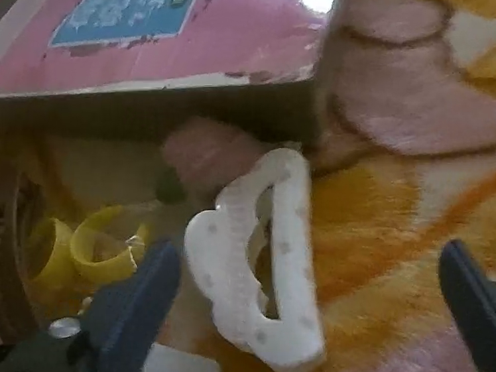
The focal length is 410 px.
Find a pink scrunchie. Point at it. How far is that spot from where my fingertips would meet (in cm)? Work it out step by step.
Where the fingertips would meet: pixel (312, 253), depth ≈ 12.9 cm
Pink scrunchie: pixel (207, 149), depth ≈ 14.4 cm
Forward = object depth − fingertip depth = 14.4 − 12.9 = 1.5 cm
Right of the fingertips ≈ -3.8 cm
Down from the fingertips ≈ -3.3 cm
Distance = √(forward² + right² + down²) = √(1.5² + (-3.8)² + (-3.3)²) = 5.3 cm
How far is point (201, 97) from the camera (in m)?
0.149
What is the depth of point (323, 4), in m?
0.221
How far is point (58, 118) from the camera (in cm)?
17.9
